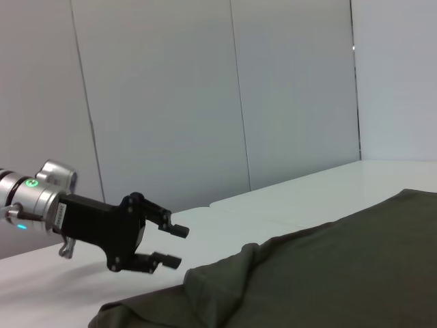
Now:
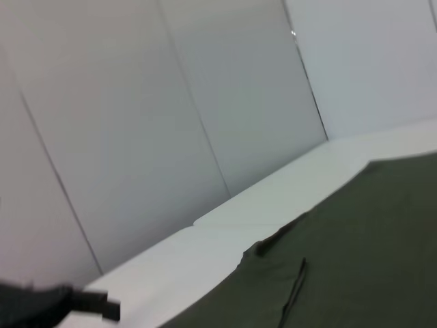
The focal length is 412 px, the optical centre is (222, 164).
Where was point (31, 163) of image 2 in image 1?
[68, 105]
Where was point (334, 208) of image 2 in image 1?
[361, 225]
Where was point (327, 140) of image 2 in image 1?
[360, 159]
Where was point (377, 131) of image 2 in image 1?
[414, 163]
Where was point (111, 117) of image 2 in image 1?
[156, 81]
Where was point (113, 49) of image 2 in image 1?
[174, 14]
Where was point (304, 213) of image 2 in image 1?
[328, 223]
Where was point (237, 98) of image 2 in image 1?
[282, 94]
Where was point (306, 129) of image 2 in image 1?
[342, 143]
